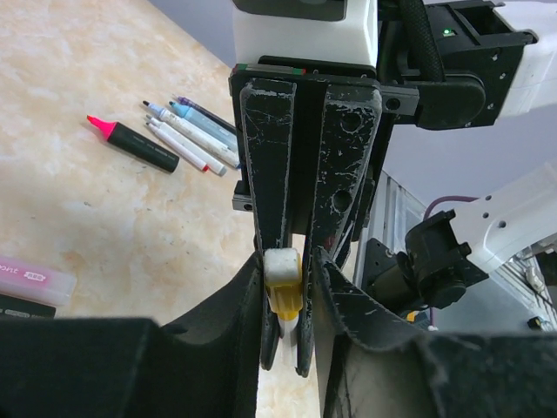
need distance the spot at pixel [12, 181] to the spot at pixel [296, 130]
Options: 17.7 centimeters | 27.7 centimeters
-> 27.7 centimeters
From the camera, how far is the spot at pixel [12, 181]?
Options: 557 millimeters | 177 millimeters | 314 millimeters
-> 314 millimeters
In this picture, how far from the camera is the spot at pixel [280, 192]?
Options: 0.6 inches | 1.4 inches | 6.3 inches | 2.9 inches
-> 6.3 inches
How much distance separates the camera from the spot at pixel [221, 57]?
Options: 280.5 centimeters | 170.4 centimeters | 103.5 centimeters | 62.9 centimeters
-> 62.9 centimeters
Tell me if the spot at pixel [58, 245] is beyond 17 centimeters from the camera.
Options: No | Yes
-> Yes
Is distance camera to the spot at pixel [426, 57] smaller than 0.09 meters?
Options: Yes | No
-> No
